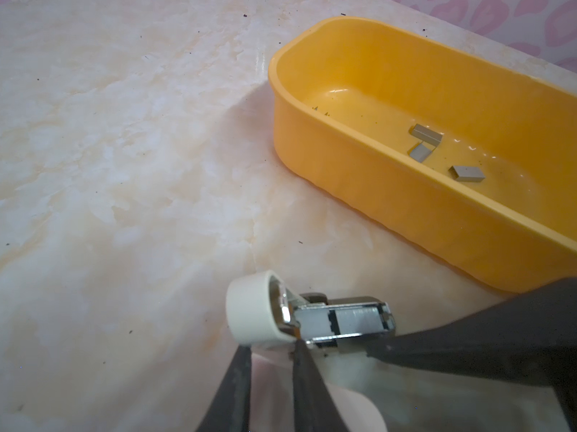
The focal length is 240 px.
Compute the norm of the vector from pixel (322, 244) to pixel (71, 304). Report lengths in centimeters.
Estimated: 15.6 centimeters.
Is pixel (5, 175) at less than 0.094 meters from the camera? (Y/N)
N.
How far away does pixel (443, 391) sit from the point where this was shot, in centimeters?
I'd estimate 14.0 centimeters.
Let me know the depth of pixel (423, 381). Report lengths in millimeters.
Its depth is about 140 millimeters.
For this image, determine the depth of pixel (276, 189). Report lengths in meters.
It's about 0.195 meters away.
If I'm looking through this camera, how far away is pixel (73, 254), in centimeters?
I'd estimate 14.2 centimeters.
